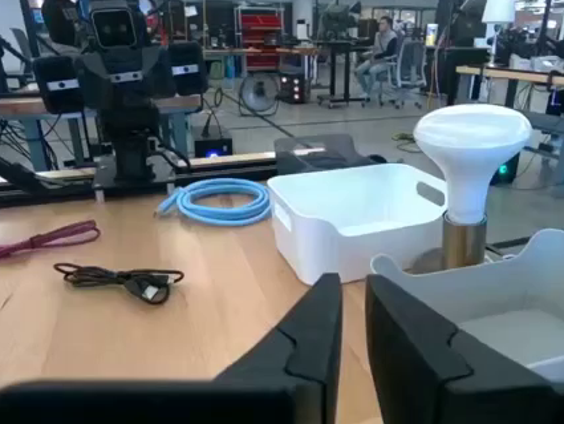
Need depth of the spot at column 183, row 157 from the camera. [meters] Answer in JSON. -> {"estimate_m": 0.791}
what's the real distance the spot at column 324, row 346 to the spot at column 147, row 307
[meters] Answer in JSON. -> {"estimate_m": 0.380}
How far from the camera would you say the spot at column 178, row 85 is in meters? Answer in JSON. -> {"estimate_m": 0.559}
